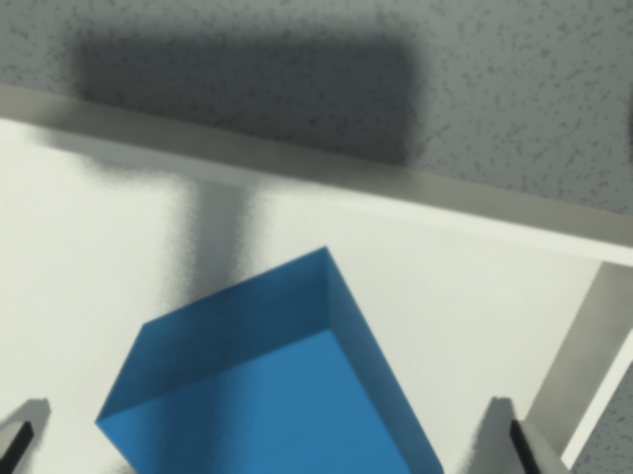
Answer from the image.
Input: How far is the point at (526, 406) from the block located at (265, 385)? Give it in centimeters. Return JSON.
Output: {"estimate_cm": 7.5}
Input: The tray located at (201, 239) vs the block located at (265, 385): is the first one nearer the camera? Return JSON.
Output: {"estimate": false}
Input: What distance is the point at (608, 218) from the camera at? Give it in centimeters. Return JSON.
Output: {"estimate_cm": 11.2}
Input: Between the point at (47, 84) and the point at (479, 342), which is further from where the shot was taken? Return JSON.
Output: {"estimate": "point at (479, 342)"}
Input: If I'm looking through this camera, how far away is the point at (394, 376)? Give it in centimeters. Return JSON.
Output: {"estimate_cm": 13.0}
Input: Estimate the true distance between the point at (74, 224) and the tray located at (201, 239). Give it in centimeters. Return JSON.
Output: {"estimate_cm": 2.6}
